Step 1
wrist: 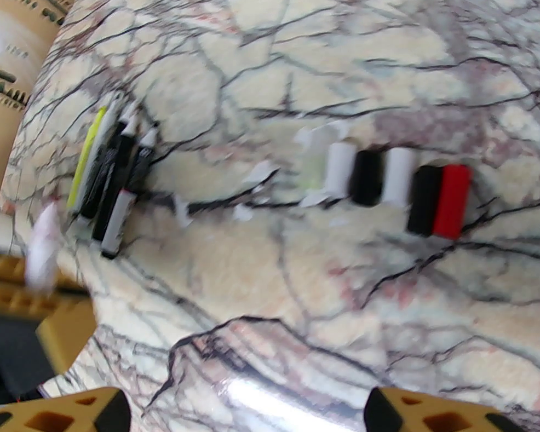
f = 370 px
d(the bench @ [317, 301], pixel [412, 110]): 12.9 centimeters
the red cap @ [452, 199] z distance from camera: 17.5 centimeters
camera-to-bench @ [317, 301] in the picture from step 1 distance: 21.6 centimeters
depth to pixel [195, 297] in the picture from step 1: 26.1 centimeters
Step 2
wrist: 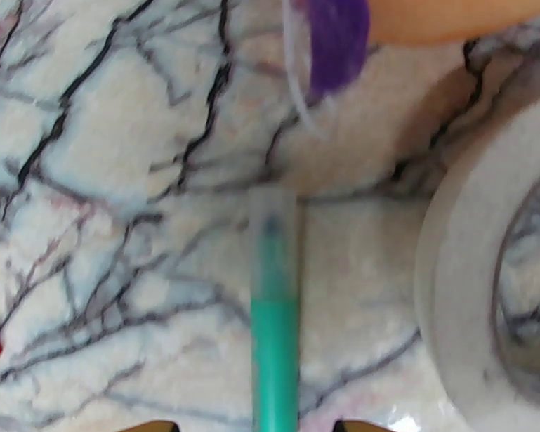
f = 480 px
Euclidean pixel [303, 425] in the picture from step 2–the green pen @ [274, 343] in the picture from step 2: 3.9 centimeters
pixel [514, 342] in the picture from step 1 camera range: 15.3 centimeters
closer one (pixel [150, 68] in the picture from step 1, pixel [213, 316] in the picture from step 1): Pixel [213, 316] in the picture from step 1
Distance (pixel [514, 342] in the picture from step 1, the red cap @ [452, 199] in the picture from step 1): 8.7 centimeters
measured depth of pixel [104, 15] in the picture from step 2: 16.9 centimeters
